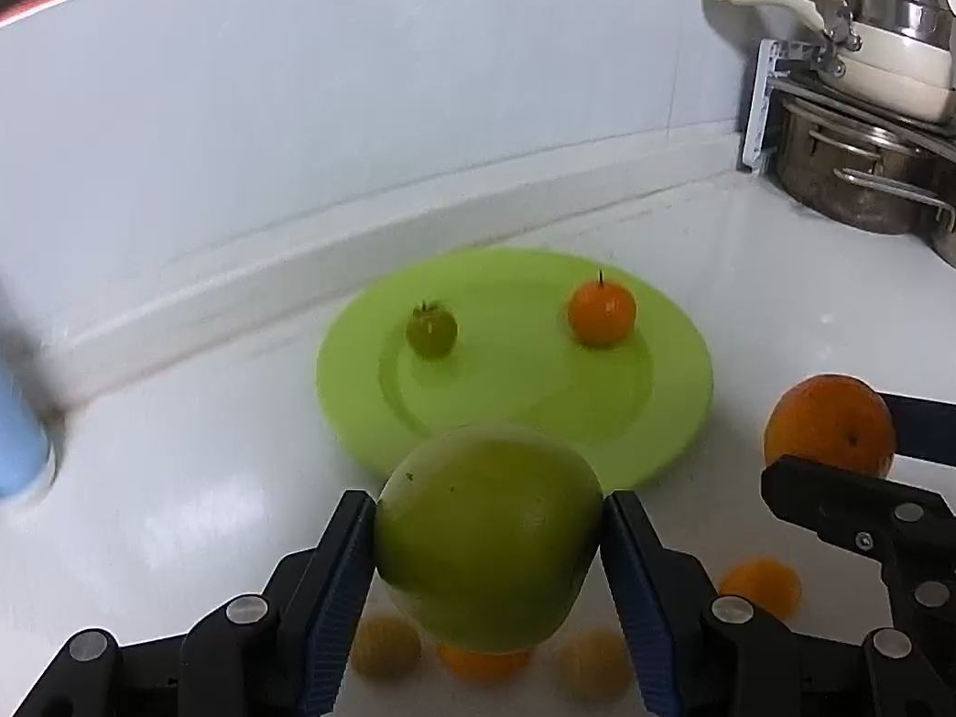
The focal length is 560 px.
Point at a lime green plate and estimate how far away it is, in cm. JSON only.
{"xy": [629, 405], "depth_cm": 30.0}
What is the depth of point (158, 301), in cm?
32.2
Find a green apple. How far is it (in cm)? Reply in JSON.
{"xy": [492, 513], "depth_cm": 9.7}
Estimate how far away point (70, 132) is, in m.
0.238
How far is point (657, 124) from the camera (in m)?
0.520
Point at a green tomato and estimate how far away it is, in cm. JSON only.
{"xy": [430, 327], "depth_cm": 32.2}
